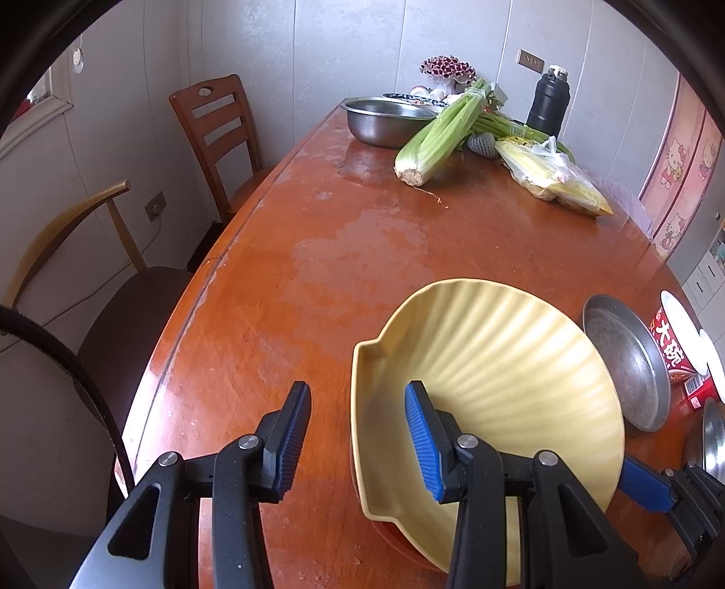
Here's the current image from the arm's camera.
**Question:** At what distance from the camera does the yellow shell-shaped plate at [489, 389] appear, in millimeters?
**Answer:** 136

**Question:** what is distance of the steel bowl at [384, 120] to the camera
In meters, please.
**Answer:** 0.334

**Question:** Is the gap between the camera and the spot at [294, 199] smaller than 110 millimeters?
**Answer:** No.

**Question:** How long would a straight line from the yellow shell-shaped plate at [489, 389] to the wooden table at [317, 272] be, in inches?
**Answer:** 5.6

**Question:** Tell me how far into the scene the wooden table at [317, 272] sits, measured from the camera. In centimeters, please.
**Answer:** 20.3

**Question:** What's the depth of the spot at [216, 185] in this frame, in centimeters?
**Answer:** 74.9

